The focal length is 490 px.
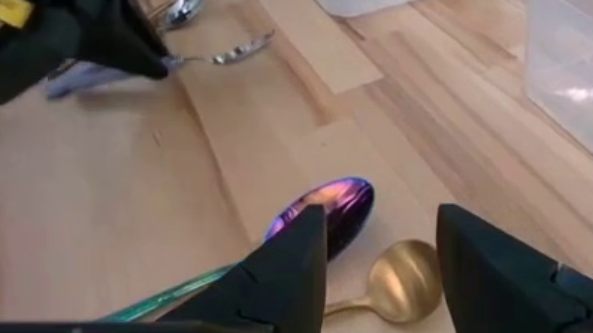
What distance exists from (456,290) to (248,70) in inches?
12.08

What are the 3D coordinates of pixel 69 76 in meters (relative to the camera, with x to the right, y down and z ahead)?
(-0.173, -0.070, 0.388)

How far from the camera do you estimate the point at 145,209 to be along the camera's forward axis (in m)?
0.292

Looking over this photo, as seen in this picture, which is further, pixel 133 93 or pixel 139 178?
pixel 133 93

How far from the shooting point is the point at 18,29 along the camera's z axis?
25.3 centimetres

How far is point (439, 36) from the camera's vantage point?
37.7 cm

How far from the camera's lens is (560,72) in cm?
27.0

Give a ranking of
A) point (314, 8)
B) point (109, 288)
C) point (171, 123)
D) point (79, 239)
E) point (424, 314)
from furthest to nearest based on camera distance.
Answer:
point (314, 8) → point (171, 123) → point (79, 239) → point (109, 288) → point (424, 314)

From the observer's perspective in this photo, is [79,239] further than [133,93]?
No

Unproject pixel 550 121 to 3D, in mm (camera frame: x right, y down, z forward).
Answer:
(163, -29, 297)

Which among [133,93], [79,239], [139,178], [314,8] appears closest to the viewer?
[79,239]

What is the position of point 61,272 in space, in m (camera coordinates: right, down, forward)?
(-0.121, 0.055, 0.270)

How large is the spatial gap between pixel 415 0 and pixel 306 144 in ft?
0.652

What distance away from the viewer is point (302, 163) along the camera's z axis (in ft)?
0.986

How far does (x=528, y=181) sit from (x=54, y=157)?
11.74 inches

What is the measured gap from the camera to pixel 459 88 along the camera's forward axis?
0.330m

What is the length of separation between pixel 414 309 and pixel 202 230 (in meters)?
0.124

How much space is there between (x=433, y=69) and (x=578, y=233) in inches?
6.26

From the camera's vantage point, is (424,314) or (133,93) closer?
(424,314)

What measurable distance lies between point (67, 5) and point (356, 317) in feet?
0.747

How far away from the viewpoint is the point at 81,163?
0.328m

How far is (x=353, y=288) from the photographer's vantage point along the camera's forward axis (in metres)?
0.237

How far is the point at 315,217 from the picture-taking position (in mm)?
98
